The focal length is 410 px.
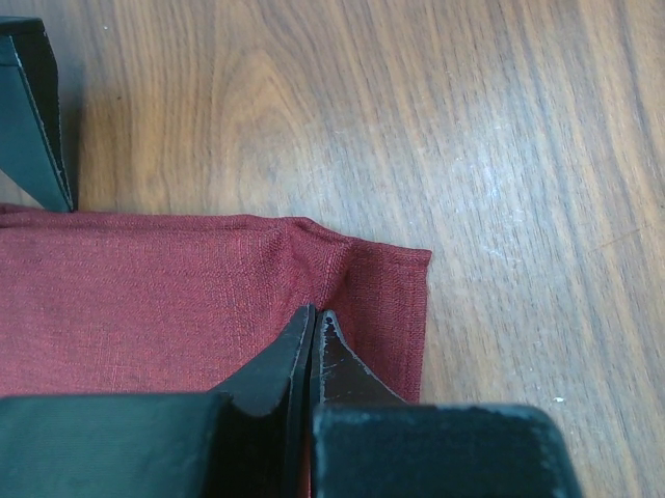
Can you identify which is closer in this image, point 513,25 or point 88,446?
point 88,446

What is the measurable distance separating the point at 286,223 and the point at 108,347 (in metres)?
0.11

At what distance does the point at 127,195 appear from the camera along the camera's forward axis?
203 mm

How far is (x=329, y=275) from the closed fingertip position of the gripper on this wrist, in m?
0.02

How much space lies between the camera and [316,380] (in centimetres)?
8.4

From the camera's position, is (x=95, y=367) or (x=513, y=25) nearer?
(x=513, y=25)

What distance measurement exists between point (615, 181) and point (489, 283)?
63mm

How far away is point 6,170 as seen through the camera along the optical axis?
0.20m

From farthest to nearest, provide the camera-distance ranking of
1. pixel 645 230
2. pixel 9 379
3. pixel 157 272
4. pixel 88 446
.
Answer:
pixel 9 379 > pixel 157 272 > pixel 645 230 > pixel 88 446

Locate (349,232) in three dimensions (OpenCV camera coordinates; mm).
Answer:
(5, -9, 178)

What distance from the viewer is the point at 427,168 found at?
0.17 m

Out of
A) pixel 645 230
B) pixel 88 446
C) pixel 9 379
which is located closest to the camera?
pixel 88 446

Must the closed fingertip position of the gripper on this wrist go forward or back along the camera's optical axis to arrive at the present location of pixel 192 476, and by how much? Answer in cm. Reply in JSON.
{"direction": "back", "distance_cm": 11.6}

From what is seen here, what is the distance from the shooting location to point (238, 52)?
0.19 metres

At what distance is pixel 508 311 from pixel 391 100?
10.3 centimetres

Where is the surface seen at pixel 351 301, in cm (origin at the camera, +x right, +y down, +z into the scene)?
(0.5, 2.1, 17.0)

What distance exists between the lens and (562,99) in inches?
6.39

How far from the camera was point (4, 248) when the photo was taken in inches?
7.75

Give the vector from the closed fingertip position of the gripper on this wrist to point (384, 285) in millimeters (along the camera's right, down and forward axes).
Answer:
(27, -10, 20)

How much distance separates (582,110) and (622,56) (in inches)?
1.00

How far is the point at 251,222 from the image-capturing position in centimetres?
18.4

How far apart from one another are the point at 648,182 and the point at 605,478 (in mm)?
115

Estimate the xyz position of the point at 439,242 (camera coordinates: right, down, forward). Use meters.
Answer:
(0.042, -0.004, 0.170)

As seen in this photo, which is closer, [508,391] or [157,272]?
[508,391]

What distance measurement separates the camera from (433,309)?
6.65 inches

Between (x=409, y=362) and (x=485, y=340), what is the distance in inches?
1.26

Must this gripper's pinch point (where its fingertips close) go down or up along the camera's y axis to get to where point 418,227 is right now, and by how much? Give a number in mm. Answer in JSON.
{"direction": "up", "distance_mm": 35}
